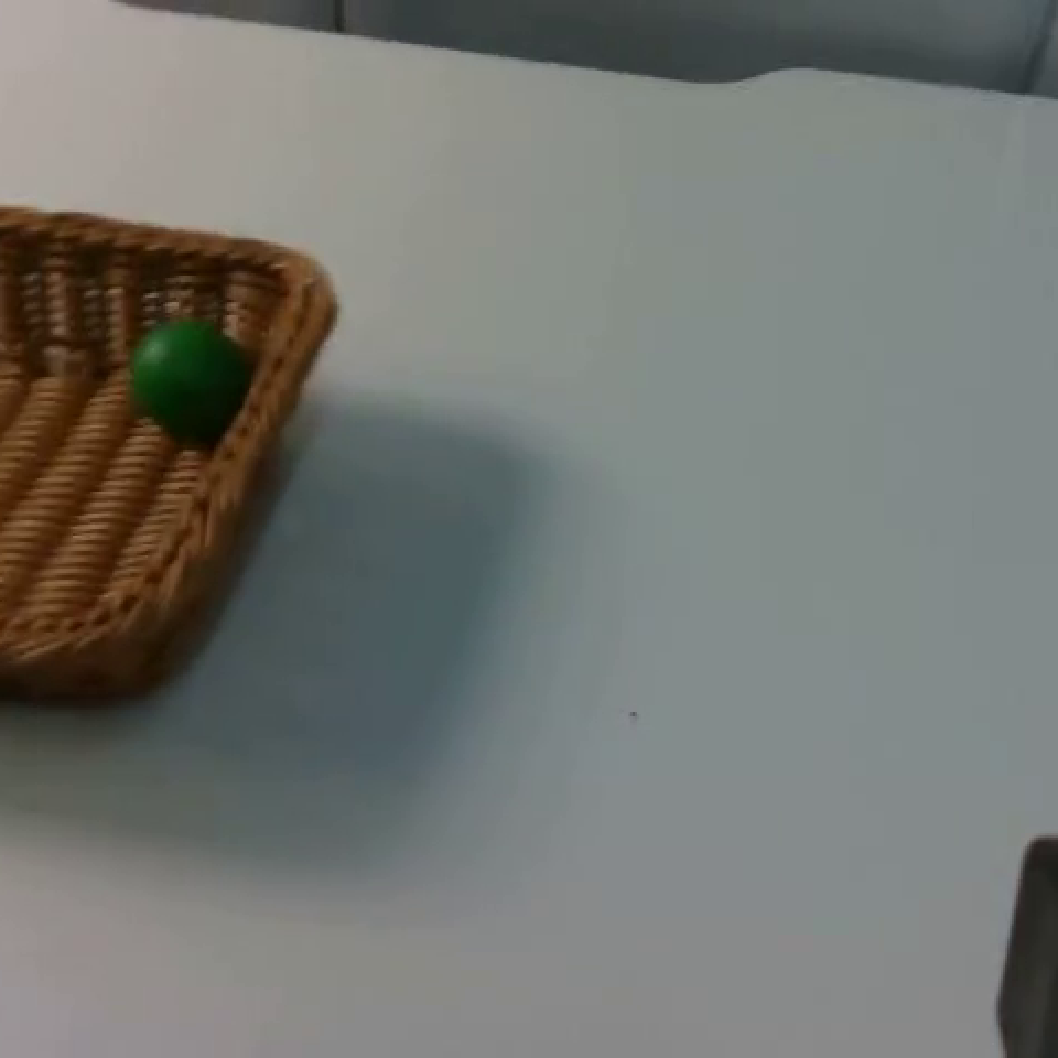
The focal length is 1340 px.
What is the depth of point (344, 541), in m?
0.509
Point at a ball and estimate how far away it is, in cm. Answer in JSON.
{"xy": [188, 380], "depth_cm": 49.5}
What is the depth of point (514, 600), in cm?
49.4
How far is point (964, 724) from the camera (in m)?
0.467
